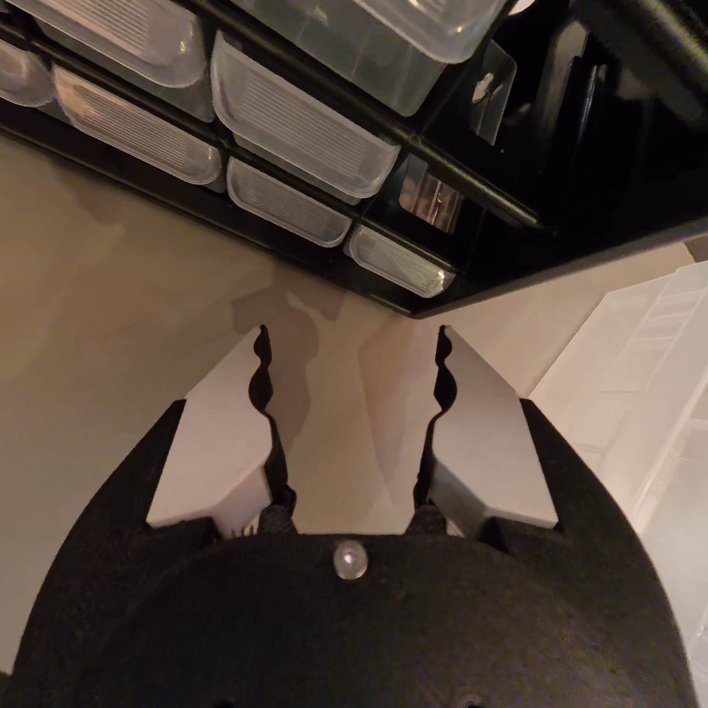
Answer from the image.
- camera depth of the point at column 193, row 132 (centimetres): 11
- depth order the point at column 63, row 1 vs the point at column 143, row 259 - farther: point at column 143, row 259
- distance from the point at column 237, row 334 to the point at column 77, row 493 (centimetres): 11
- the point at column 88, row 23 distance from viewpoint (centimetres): 8
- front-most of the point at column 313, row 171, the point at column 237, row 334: point at column 313, row 171
